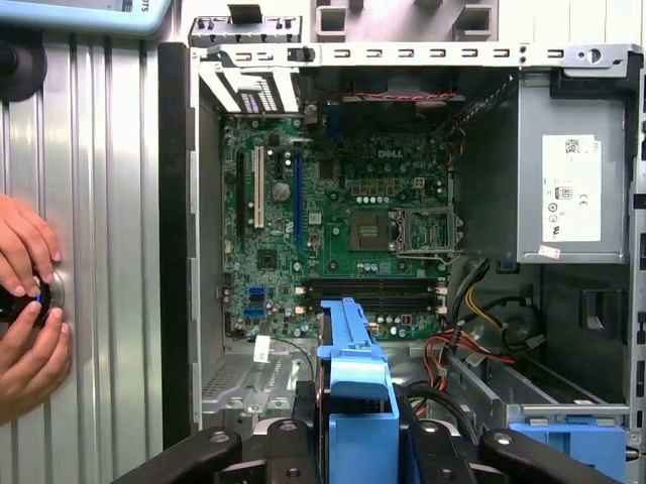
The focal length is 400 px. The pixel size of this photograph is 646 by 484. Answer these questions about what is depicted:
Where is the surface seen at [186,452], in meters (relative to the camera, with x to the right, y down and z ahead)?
(-0.033, 0.050, 0.096)

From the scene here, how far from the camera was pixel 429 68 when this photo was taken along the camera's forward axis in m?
0.28

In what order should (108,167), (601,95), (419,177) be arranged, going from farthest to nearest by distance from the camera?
(108,167) > (419,177) > (601,95)

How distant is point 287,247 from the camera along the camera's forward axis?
432 millimetres

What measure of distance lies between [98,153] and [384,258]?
0.34m

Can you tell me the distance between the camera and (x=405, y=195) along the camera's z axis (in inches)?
16.85

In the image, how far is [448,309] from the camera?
0.43m

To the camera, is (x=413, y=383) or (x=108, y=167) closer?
(x=413, y=383)

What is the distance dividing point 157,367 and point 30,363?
0.12 meters

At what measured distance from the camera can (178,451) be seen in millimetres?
97

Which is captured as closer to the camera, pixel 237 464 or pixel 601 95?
pixel 237 464

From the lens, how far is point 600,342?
1.119 ft

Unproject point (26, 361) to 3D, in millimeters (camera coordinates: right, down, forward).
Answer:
(-310, 119, 413)

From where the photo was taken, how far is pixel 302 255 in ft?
1.42

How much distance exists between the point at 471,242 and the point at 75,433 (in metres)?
0.49

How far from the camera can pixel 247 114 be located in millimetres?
420

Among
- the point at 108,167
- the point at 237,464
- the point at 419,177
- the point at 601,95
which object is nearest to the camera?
the point at 237,464

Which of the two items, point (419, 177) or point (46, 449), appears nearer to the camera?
point (419, 177)

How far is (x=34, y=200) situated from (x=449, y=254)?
0.47 metres

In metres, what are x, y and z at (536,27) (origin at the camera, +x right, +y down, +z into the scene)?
(0.240, -0.247, 0.443)

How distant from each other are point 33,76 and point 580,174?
1.816 feet

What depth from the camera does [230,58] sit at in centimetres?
27.4
